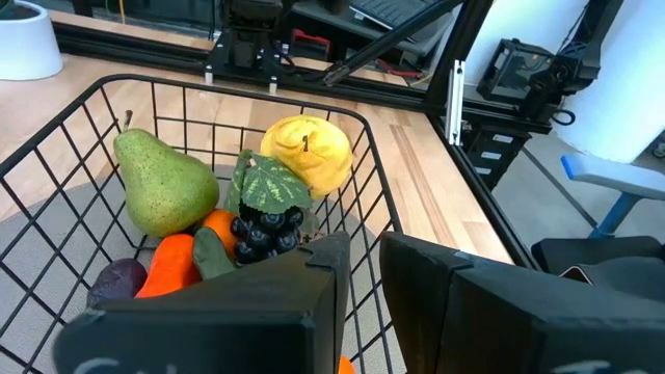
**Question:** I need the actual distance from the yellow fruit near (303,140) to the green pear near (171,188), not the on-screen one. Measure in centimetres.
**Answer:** 10.5 cm.

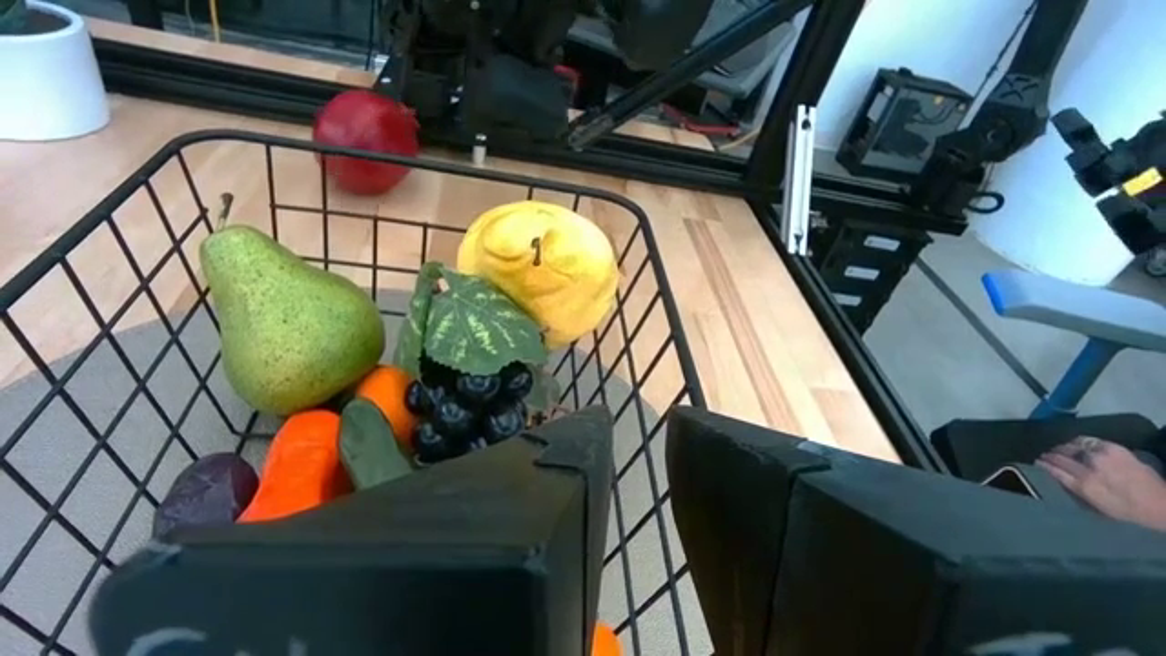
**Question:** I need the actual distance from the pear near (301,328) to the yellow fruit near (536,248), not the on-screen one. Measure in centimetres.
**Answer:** 10.5 cm.

